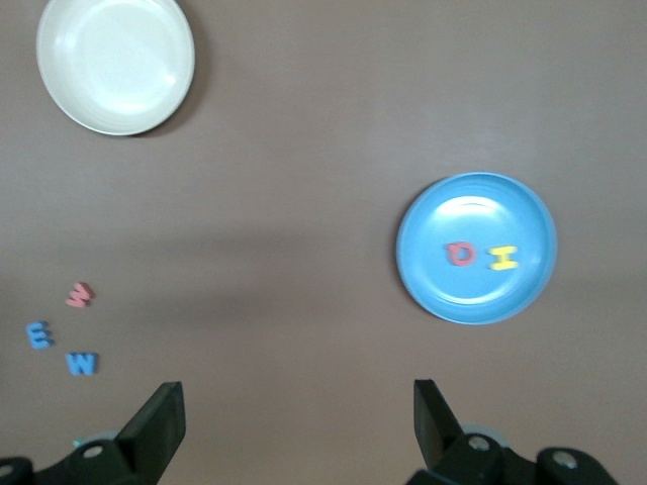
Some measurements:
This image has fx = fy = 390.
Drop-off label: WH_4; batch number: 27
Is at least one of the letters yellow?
Yes, one is yellow.

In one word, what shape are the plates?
Round

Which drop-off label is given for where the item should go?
The drop-off label is WH_4.

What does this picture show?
A robot gripper is above a plain surface with two plates and some small colorful letters on it.

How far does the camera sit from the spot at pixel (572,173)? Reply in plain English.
About 50.6 centimetres from the camera.

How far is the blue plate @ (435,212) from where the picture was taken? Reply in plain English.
Depth: 51.1 centimetres.

